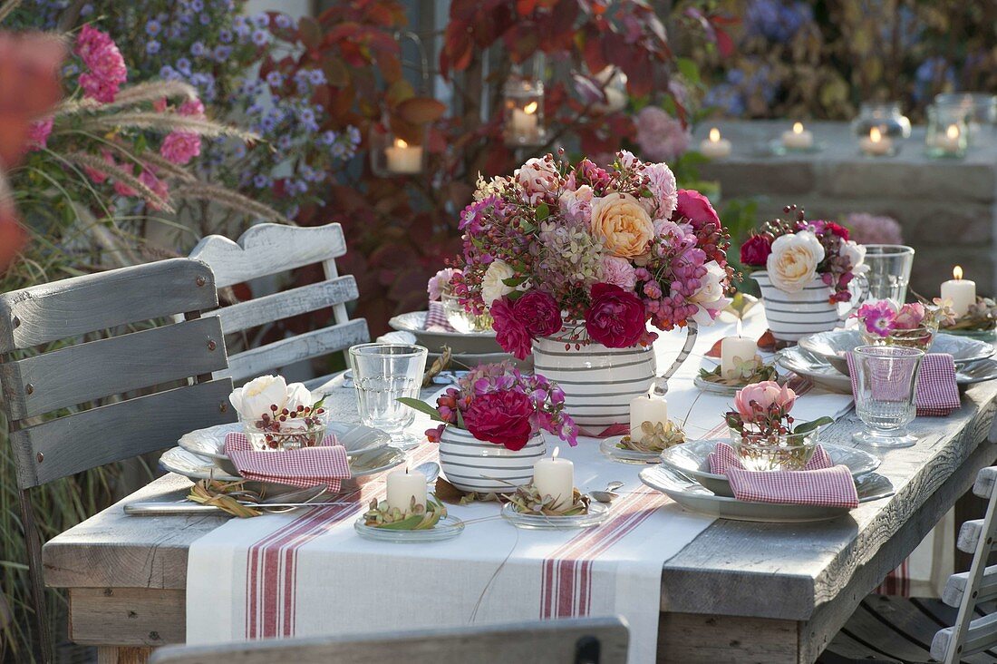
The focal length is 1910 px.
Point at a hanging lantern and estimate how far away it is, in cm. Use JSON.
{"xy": [401, 132], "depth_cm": 424.4}
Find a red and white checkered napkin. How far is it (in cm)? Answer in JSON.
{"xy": [788, 482], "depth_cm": 200.9}
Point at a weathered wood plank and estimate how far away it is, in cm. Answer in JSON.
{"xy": [117, 430], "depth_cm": 239.6}
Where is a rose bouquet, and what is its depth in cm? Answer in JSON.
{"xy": [590, 254], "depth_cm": 229.5}
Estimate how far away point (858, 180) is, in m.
5.732
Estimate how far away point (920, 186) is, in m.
5.670
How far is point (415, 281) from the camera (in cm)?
412.6
